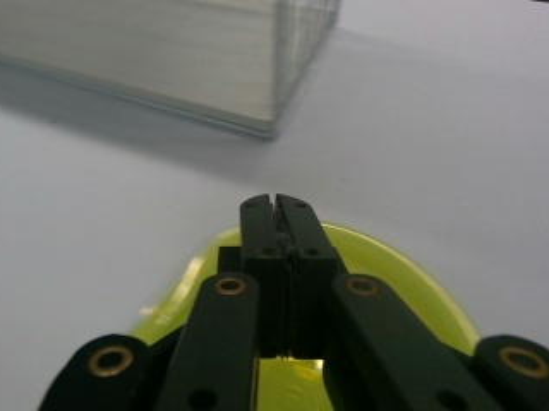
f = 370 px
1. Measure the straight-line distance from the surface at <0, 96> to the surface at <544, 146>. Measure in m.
About 0.396 m
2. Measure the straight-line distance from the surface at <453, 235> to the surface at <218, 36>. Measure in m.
About 0.228 m
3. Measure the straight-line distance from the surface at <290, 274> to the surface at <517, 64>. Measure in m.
About 0.316 m
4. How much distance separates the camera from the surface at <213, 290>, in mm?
About 71 mm
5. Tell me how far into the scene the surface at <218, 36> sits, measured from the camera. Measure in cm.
About 30.0 cm
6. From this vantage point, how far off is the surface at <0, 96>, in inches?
About 10.9 in
